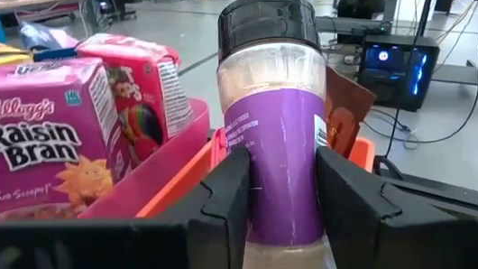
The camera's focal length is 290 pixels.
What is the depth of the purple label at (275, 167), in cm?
9.2
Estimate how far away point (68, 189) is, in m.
0.175
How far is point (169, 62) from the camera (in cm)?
19.7
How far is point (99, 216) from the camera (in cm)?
15.5
